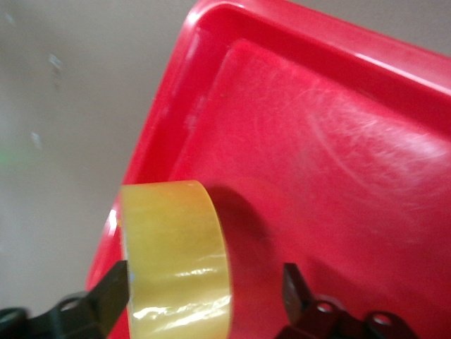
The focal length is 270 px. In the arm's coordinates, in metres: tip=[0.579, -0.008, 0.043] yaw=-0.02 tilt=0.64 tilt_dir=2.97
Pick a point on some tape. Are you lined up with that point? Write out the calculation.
Tape: at (177, 247)
Where the gripper would land if it went straight down: (209, 270)
Gap right in the image ≈ -0.005 m
Gap up in the image ≈ 0.018 m
Image right, in the arm's axes = (cos(yaw), sin(yaw)) = (cos(-0.02), sin(-0.02)) = (1.000, -0.020)
Image up, in the arm's axes = (-sin(yaw), cos(yaw)) = (0.020, 1.000)
Move = gap right * image right + gap up * image up = -0.005 * (1.000, -0.020) + 0.018 * (0.020, 1.000) = (-0.005, 0.018) m
New position = tip + move = (0.579, -0.008) + (-0.005, 0.018) = (0.574, 0.010) m
Length of the move = sqrt((-0.005)^2 + 0.018^2) = 0.019 m
Lined up (within 0.02 m)? 0.019 < 0.02, so yes
